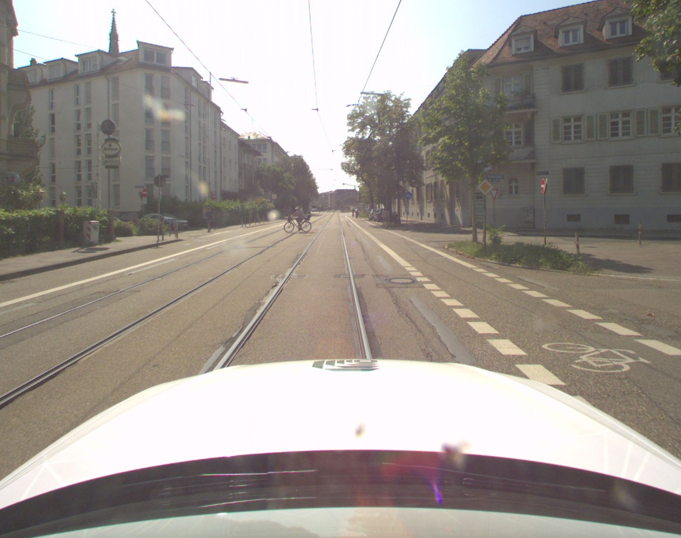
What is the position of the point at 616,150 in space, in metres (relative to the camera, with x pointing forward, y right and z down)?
(23.55, 16.88, -7.12)

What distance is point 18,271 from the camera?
10413 mm

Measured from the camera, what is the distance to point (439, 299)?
6.83 metres

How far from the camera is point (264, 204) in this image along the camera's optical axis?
56.4m

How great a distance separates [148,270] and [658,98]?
28.2 metres

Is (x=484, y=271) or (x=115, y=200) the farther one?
(x=115, y=200)

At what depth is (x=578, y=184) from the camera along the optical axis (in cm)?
2476

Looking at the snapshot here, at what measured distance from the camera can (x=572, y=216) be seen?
83.3 feet

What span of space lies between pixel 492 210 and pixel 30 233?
25.2 meters

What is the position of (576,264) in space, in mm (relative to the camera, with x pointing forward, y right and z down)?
(10048, 5904, -126)

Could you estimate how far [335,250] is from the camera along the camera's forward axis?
14.7 m

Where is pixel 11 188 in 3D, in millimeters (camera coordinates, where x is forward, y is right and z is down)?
(18142, -15295, -3717)

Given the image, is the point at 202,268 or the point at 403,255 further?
the point at 403,255

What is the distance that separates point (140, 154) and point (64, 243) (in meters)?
25.5

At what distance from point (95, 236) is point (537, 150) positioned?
25.7 meters

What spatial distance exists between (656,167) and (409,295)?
24281 millimetres

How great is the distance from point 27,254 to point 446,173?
50.9 feet

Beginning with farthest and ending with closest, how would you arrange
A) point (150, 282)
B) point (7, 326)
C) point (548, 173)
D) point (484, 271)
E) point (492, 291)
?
point (548, 173), point (484, 271), point (150, 282), point (492, 291), point (7, 326)

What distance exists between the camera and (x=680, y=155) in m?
22.3

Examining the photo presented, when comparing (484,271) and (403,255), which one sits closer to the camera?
(484,271)

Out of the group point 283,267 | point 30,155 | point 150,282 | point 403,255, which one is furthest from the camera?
point 30,155

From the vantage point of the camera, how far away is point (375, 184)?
5559 centimetres

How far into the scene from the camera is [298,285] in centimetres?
819
